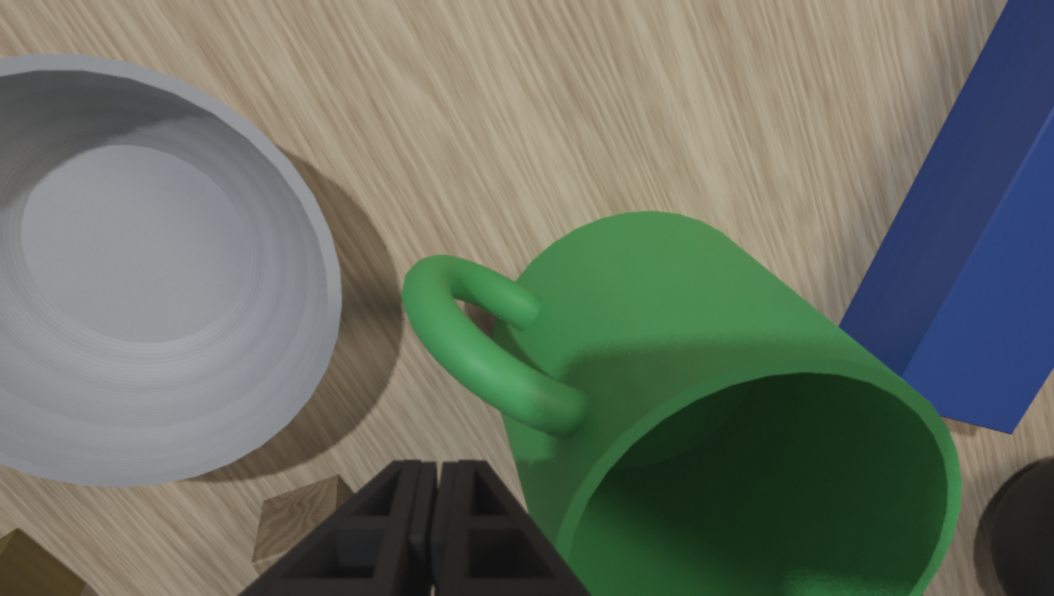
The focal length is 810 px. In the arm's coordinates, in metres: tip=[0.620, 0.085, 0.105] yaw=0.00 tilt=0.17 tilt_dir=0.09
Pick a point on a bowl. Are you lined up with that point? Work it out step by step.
Bowl: at (149, 276)
Where the gripper would land: (409, 245)
Error right in the picture ≈ -0.063 m
Error up in the picture ≈ -0.002 m
Picture right, in the arm's axes = (cos(yaw), sin(yaw)) = (cos(0.00), sin(0.00)) = (1.000, 0.000)
Picture up, in the arm's axes = (-sin(yaw), cos(yaw)) = (0.000, 1.000)
Move = error right × picture right + error up × picture up = -0.063 × (1.000, 0.000) + (-0.002) × (0.000, 1.000) = (-0.063, -0.002) m
Goal = tip + move = (0.620, 0.085) + (-0.063, -0.002) = (0.557, 0.083) m
Distance to move = √((-0.063)² + (-0.002)²) = 0.063 m
Lined up (within 0.02 m)? 0.063 ≥ 0.02, so no
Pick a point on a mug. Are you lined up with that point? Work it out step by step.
Mug: at (722, 460)
Where the gripper would land: (409, 245)
Error right in the picture ≈ 0.087 m
Error up in the picture ≈ -0.066 m
Picture right, in the arm's axes = (cos(yaw), sin(yaw)) = (cos(0.00), sin(0.00)) = (1.000, 0.000)
Picture up, in the arm's axes = (-sin(yaw), cos(yaw)) = (0.000, 1.000)
Move = error right × picture right + error up × picture up = 0.087 × (1.000, 0.000) + (-0.066) × (0.000, 1.000) = (0.087, -0.066) m
Goal = tip + move = (0.620, 0.085) + (0.087, -0.066) = (0.707, 0.019) m
Distance to move = √(0.087² + (-0.066)²) = 0.109 m
Lined up (within 0.02 m)? 0.109 ≥ 0.02, so no
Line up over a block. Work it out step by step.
Block: at (976, 241)
Where the gripper would land: (409, 245)
Error right in the picture ≈ 0.140 m
Error up in the picture ≈ 0.005 m
Picture right, in the arm's axes = (cos(yaw), sin(yaw)) = (cos(0.00), sin(0.00)) = (1.000, 0.000)
Picture up, in the arm's axes = (-sin(yaw), cos(yaw)) = (0.000, 1.000)
Move = error right × picture right + error up × picture up = 0.140 × (1.000, 0.000) + 0.005 × (0.000, 1.000) = (0.140, 0.005) m
Goal = tip + move = (0.620, 0.085) + (0.140, 0.005) = (0.760, 0.090) m
Distance to move = √(0.140² + 0.005²) = 0.140 m
Lined up before moving (within 0.02 m)? 0.140 ≥ 0.02, so no
